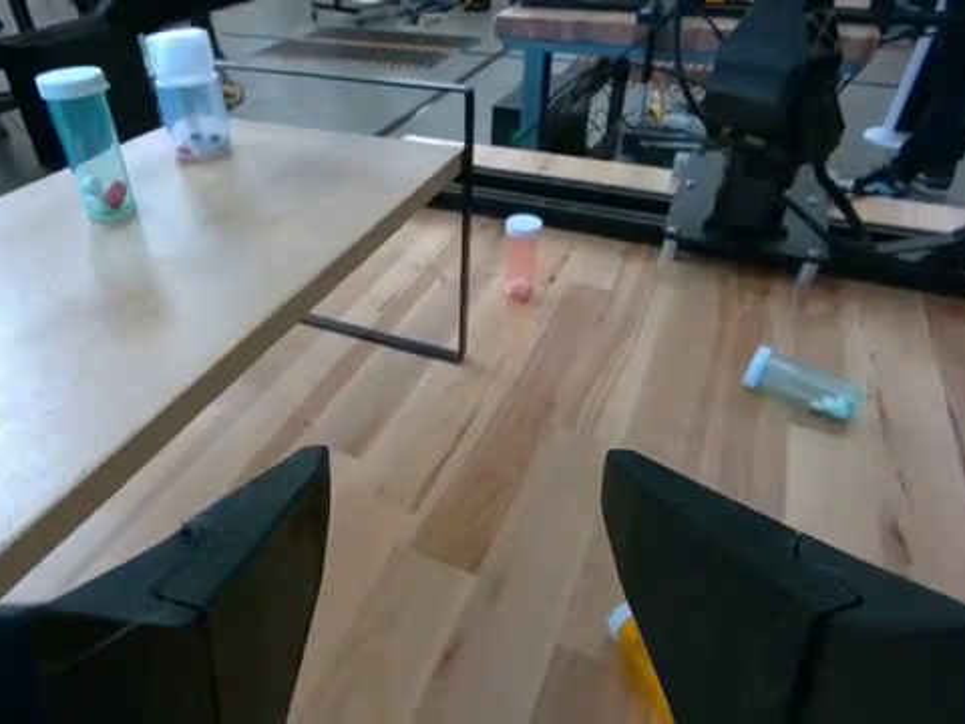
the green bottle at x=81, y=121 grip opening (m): 0.023
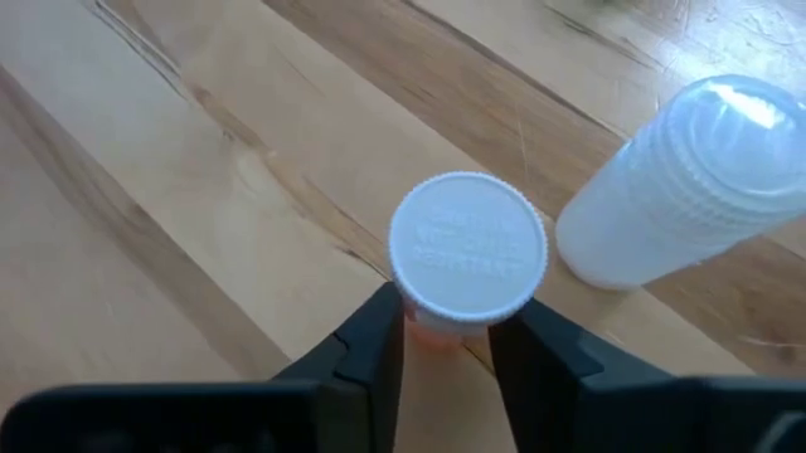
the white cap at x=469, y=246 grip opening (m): 0.027
